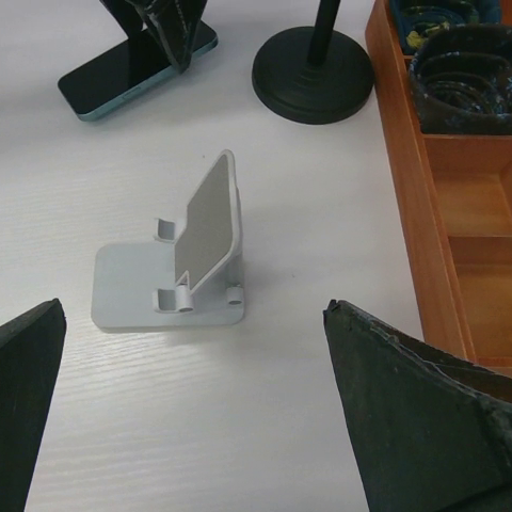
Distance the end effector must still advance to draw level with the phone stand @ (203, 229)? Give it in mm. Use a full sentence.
Counting only the direction the gripper points, the phone stand @ (203, 229) is ahead of the jaw tips by 99 millimetres.
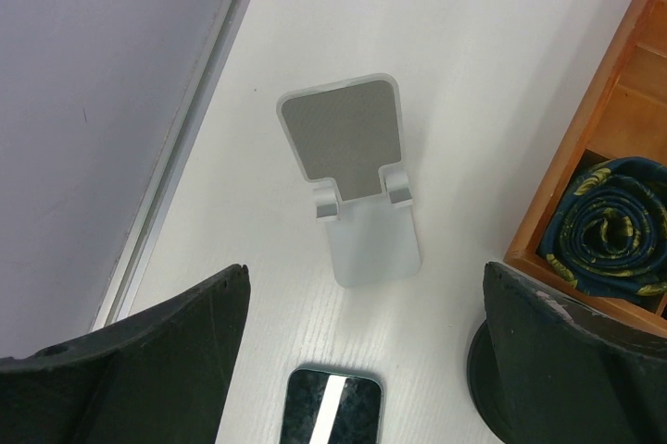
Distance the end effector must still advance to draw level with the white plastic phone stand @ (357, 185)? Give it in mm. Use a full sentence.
Counting only the direction the gripper points, the white plastic phone stand @ (357, 185) is ahead of the jaw tips by 107 millimetres.
